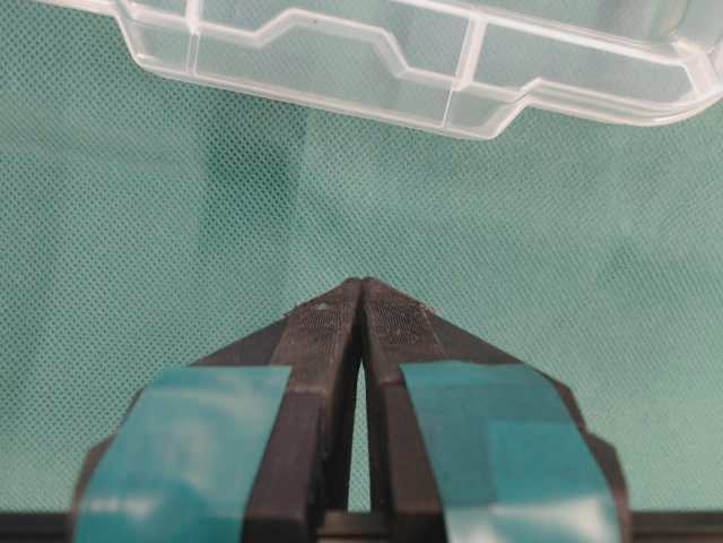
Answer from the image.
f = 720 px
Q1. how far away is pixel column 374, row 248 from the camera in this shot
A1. 19.5 centimeters

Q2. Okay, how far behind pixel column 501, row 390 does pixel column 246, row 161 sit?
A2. 10.2 centimeters

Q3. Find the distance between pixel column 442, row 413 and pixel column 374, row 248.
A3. 11.8 centimeters

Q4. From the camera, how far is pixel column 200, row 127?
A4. 18.2 centimeters

